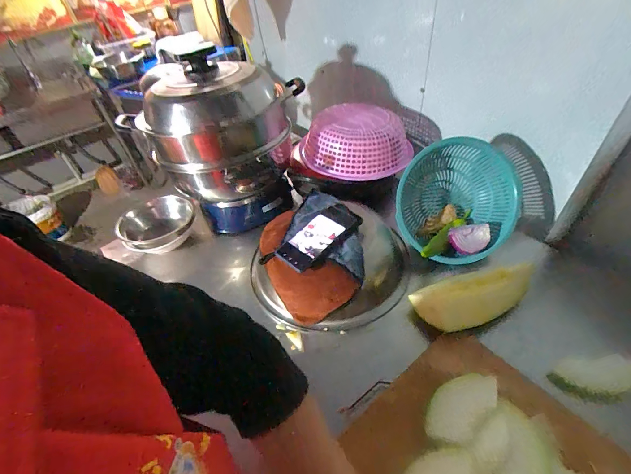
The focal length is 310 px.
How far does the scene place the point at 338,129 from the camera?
2.565 ft

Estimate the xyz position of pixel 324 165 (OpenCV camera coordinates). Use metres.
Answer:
(0.024, -0.182, 0.798)

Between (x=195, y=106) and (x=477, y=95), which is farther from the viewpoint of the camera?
(x=477, y=95)

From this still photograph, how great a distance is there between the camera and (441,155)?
701 millimetres

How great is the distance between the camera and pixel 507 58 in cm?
80.3

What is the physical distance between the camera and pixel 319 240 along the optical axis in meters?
0.624

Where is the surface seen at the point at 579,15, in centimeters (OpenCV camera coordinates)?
(57.1, -47.7, 67.4)

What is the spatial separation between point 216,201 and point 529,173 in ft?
2.529

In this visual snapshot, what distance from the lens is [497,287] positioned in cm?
57.4

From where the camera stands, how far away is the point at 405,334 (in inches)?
23.28

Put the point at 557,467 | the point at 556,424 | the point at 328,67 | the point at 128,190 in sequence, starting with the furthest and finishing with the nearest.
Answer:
1. the point at 128,190
2. the point at 328,67
3. the point at 556,424
4. the point at 557,467

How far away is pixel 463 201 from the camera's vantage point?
77.3 cm

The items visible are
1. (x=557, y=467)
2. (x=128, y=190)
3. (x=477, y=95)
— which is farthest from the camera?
(x=128, y=190)

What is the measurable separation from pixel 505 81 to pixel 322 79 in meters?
0.593

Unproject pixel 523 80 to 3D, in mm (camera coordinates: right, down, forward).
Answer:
(553, -415, 828)

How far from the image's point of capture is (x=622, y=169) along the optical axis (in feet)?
1.962

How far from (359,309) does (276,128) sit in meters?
0.488

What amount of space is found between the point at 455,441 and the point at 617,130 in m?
0.584

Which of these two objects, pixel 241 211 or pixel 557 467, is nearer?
pixel 557 467

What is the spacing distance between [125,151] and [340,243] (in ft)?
8.157

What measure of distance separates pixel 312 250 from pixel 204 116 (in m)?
0.387

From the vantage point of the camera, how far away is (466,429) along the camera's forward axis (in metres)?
0.438

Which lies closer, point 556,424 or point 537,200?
point 556,424
